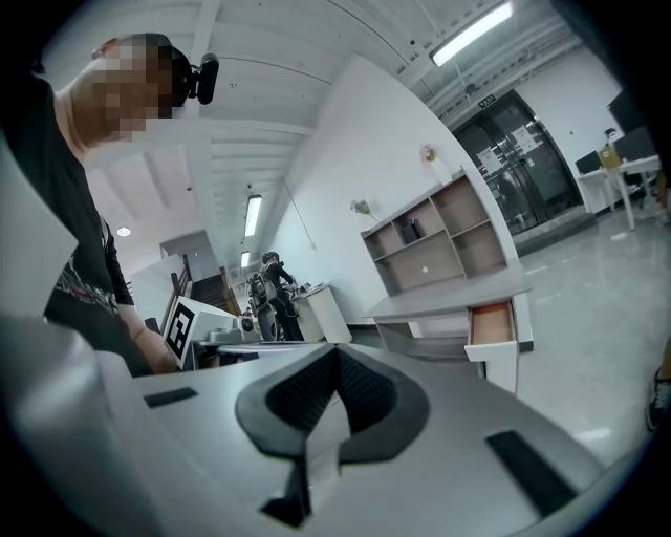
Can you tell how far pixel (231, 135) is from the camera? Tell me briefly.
The camera sees pixel (231, 135) at a depth of 1.048 m.
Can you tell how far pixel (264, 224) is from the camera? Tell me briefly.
The camera sees pixel (264, 224) at a depth of 2.911 m.
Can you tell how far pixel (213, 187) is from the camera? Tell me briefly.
The camera sees pixel (213, 187) at a depth of 1.376 m.
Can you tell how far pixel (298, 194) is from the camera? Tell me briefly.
The camera sees pixel (298, 194) at a depth of 1.797 m.
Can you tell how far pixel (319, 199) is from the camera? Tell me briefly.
The camera sees pixel (319, 199) at a depth of 1.530 m.
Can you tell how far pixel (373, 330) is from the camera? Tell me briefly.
The camera sees pixel (373, 330) at a depth of 1.480 m.
